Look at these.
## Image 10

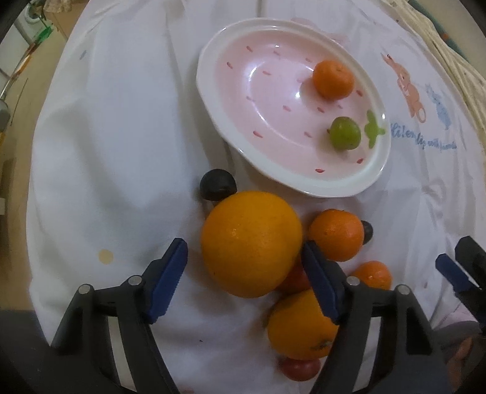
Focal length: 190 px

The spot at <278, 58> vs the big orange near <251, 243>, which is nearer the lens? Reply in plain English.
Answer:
Looking at the spot at <278, 58> and the big orange near <251, 243>, the camera sits closer to the big orange near <251, 243>.
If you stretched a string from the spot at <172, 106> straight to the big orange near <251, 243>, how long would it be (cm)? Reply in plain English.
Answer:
Measured in 3D, the distance from the spot at <172, 106> to the big orange near <251, 243> is 11.1cm.
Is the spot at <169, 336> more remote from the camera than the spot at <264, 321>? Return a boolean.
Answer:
false
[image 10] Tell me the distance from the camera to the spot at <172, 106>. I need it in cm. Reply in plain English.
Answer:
The spot at <172, 106> has a depth from the camera of 12.4cm.
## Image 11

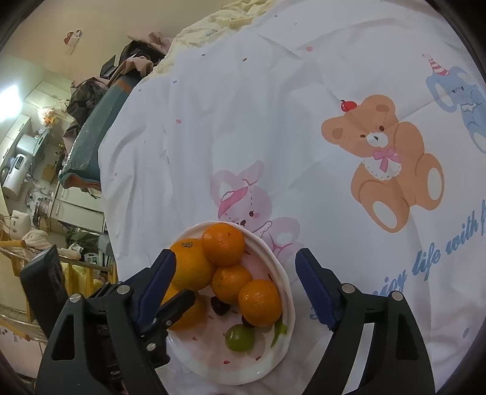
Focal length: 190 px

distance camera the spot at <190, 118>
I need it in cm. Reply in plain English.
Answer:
Measured from the camera, the spot at <190, 118> is 30.2cm away.
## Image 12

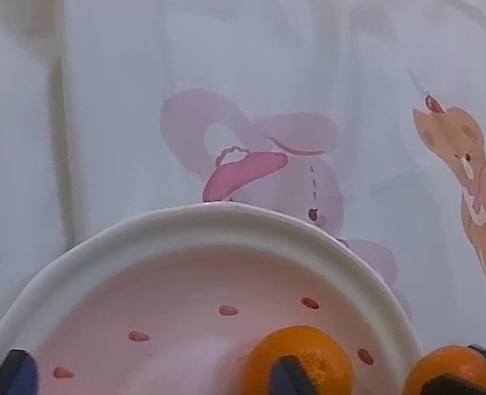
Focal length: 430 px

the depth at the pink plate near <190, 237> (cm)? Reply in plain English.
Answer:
Measured from the camera, the pink plate near <190, 237> is 15.8cm away.
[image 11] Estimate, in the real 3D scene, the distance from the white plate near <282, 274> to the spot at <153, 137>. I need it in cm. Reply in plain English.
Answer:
The direct distance between the white plate near <282, 274> and the spot at <153, 137> works out to 40.5cm.
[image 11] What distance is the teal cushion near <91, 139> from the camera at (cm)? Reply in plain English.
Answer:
The teal cushion near <91, 139> has a depth from the camera of 38.2cm.
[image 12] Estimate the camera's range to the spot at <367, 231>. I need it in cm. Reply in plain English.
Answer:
The photo places the spot at <367, 231> at a depth of 21.7cm.
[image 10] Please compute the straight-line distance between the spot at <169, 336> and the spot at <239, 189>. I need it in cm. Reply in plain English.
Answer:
The vector from the spot at <169, 336> to the spot at <239, 189> has a length of 11.7cm.
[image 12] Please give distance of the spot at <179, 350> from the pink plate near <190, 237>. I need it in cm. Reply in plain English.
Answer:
The Euclidean distance from the spot at <179, 350> to the pink plate near <190, 237> measures 4.5cm.
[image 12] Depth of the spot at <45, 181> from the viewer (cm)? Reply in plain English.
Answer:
The spot at <45, 181> has a depth from the camera of 15.4cm.
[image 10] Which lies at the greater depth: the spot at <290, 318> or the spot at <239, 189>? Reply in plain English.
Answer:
Comparing how far the spot at <290, 318> and the spot at <239, 189> are from the camera, the farther is the spot at <239, 189>.
